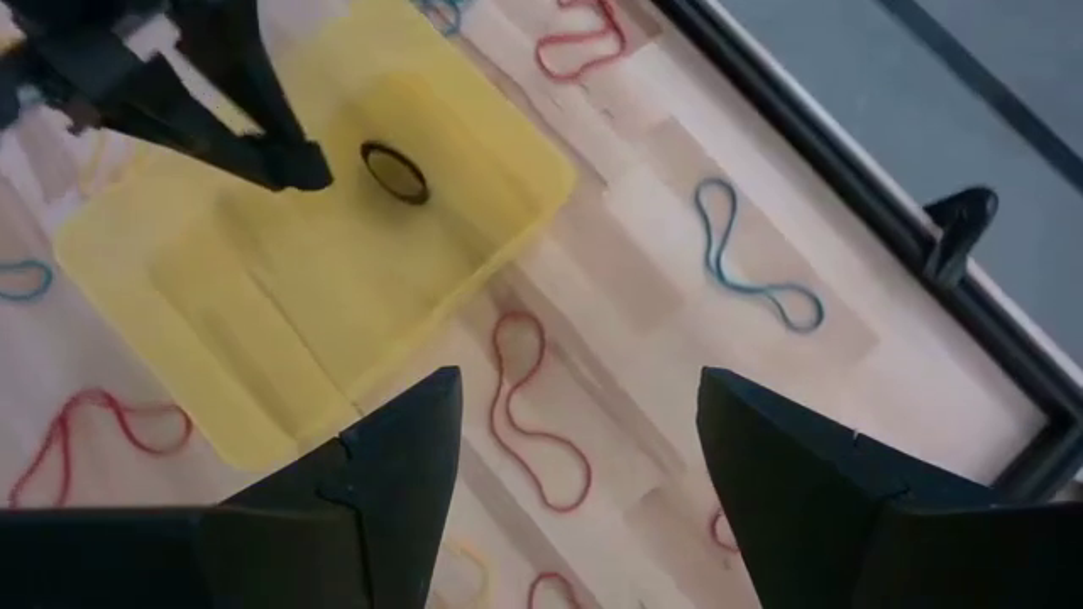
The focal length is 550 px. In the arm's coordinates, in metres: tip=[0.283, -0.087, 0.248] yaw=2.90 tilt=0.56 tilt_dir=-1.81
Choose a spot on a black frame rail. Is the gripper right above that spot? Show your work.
Black frame rail: pixel (1046, 464)
Where the gripper would land: (555, 411)
Offset right in the picture ≈ 0.322 m
Offset up in the picture ≈ -0.035 m
Picture right, in the arm's axes = (cos(yaw), sin(yaw)) = (cos(2.90), sin(2.90)) = (-0.971, 0.239)
Picture up, in the arm's axes = (-sin(yaw), cos(yaw)) = (-0.239, -0.971)
Move = offset right × picture right + offset up × picture up = 0.322 × (-0.971, 0.239) + (-0.035) × (-0.239, -0.971) = (-0.304, 0.111) m
New position = tip + move = (0.283, -0.087) + (-0.304, 0.111) = (-0.021, 0.024) m
Distance to move = √((-0.304)² + 0.111²) = 0.324 m
Lined up (within 0.02 m)? 0.324 ≥ 0.02, so no
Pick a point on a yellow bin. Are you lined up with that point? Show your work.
Yellow bin: pixel (273, 293)
Where the gripper would land: (555, 411)
Offset right in the picture ≈ -0.190 m
Offset up in the picture ≈ 0.078 m
Picture right, in the arm's axes = (cos(yaw), sin(yaw)) = (cos(2.90), sin(2.90)) = (-0.971, 0.239)
Picture up, in the arm's axes = (-sin(yaw), cos(yaw)) = (-0.239, -0.971)
Move = offset right × picture right + offset up × picture up = -0.190 × (-0.971, 0.239) + 0.078 × (-0.239, -0.971) = (0.166, -0.121) m
New position = tip + move = (0.283, -0.087) + (0.166, -0.121) = (0.449, -0.208) m
Distance to move = √(0.166² + (-0.121)²) = 0.205 m
Lined up (within 0.02 m)? 0.205 ≥ 0.02, so no
